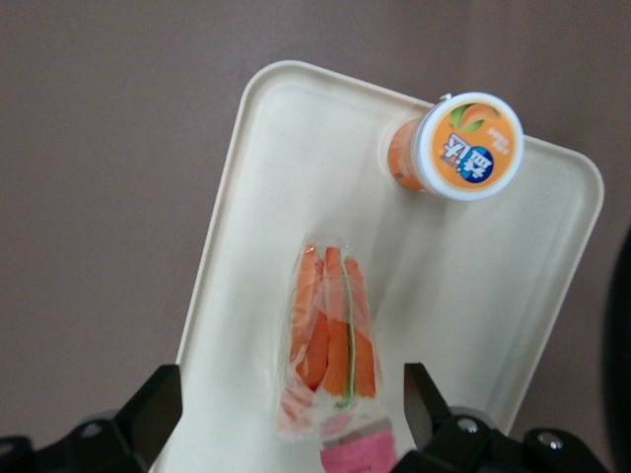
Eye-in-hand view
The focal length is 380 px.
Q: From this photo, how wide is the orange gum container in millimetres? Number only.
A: 50
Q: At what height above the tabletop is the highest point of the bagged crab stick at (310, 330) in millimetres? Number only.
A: 102
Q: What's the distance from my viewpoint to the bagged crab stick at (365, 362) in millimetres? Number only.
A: 194
